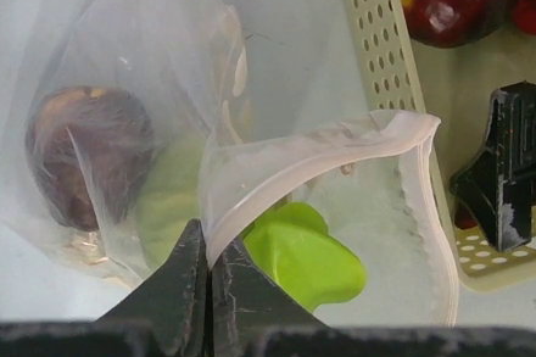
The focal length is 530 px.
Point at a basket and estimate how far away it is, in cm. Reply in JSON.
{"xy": [406, 65], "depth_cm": 30.0}
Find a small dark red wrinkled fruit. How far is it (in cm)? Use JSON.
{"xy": [90, 130], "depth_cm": 31.8}
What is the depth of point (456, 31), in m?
0.329
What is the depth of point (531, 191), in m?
0.298
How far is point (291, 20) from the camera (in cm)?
36.8
